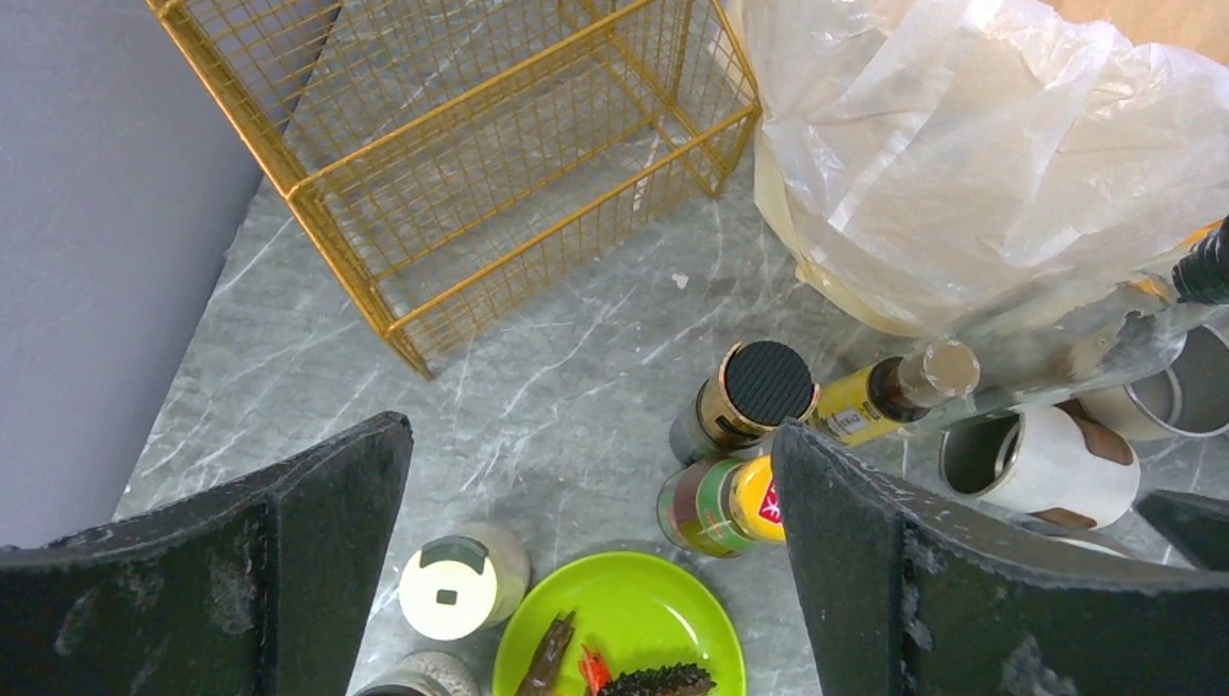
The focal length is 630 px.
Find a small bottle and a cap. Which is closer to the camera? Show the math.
Small bottle: pixel (884, 398), depth ~ 33.2 cm
Cap: pixel (450, 583), depth ~ 29.9 cm
Comparison: 29.9 < 33.2
Answer: cap
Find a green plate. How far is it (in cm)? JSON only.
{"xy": [651, 615], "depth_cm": 39.4}
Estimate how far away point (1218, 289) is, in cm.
21.0
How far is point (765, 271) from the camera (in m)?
0.468
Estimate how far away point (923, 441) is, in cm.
43.9
